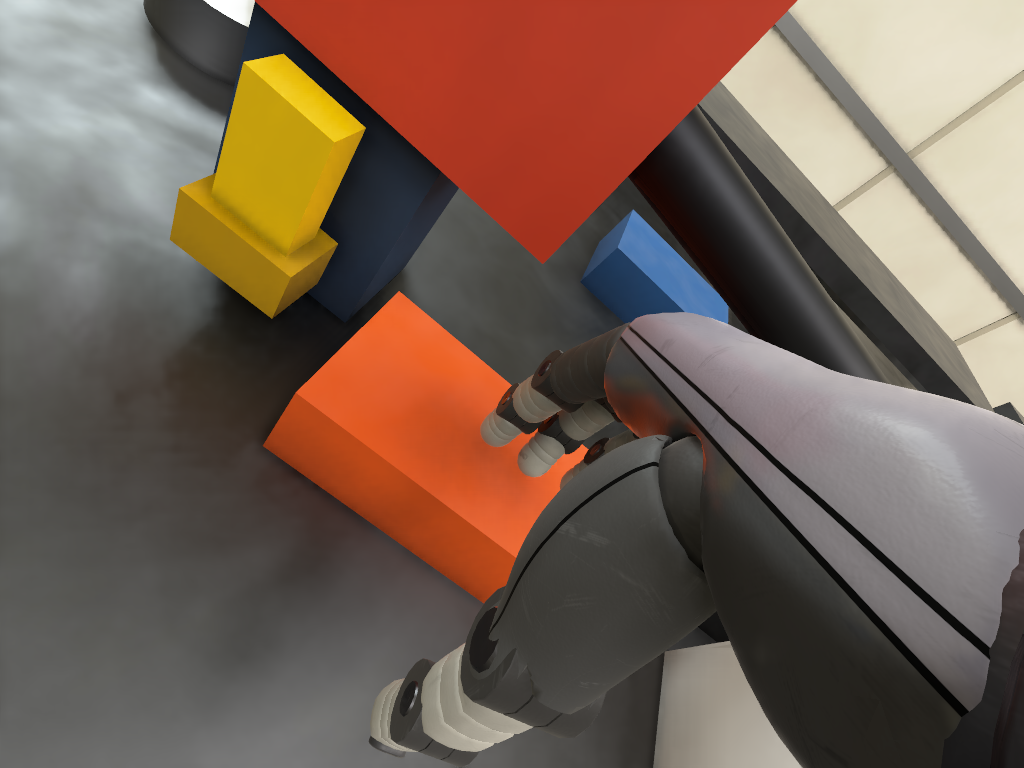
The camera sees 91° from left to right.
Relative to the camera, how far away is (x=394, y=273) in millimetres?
310

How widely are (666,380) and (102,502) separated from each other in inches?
7.86

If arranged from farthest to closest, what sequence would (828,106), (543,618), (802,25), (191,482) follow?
(828,106) > (802,25) > (191,482) > (543,618)

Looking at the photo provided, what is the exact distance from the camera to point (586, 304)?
0.446m

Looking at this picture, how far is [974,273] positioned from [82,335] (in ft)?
7.492

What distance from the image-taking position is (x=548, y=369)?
0.165 meters

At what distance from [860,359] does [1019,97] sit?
1.865 metres

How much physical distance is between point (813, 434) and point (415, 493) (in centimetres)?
16.9

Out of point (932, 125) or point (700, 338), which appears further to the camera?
point (932, 125)

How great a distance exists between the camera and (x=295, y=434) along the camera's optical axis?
207 mm

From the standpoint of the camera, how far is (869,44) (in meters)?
1.413

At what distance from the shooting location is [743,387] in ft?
0.243

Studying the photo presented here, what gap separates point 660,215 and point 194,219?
192 millimetres

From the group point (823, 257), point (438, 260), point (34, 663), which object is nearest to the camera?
point (34, 663)

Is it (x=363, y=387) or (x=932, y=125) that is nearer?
(x=363, y=387)

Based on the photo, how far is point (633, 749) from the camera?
25.6 centimetres

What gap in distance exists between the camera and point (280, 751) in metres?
0.174

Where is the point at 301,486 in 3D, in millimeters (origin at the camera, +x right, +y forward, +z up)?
(-93, 223, -45)

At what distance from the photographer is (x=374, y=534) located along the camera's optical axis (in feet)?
0.760

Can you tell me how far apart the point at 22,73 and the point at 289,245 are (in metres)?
0.174

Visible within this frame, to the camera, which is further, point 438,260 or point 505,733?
point 438,260

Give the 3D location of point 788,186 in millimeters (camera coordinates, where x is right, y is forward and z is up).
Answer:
(364, 662, 260)

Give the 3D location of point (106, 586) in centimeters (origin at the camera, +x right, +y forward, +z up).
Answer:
(-13.6, 16.9, -6.8)
